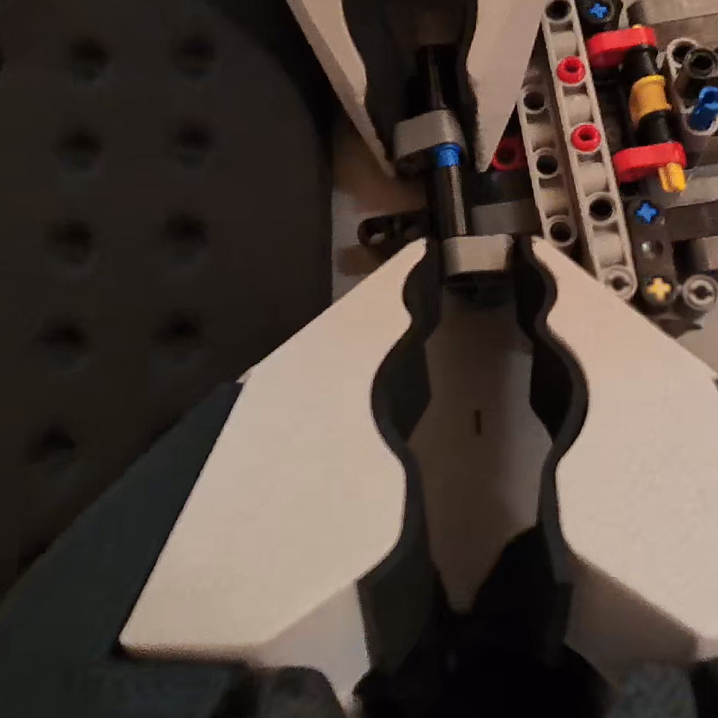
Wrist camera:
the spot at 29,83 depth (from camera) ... 16.6 cm
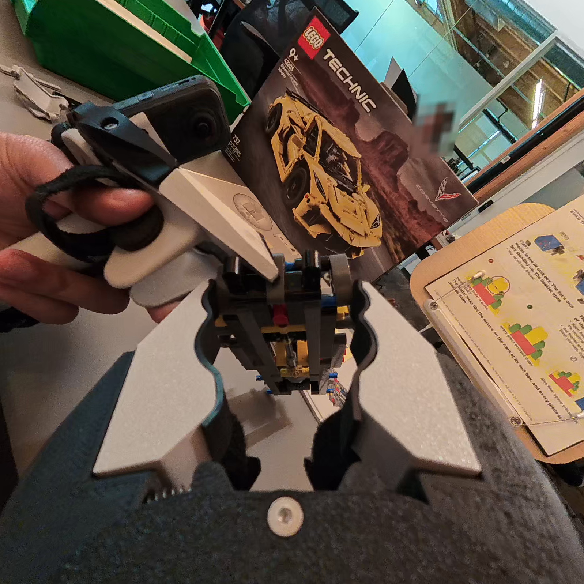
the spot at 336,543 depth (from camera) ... 4.3 cm
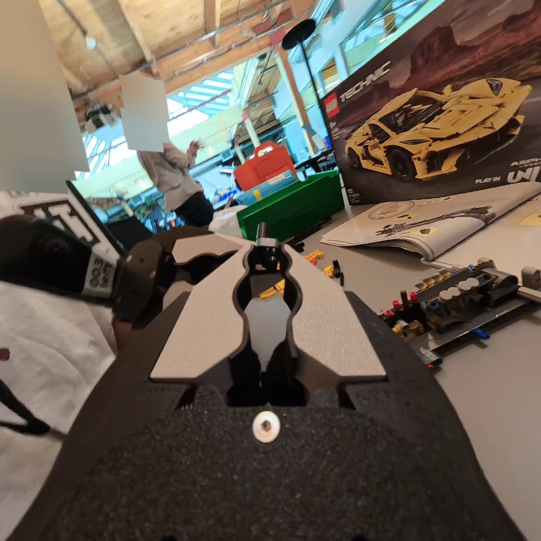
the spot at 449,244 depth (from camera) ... 27.1 cm
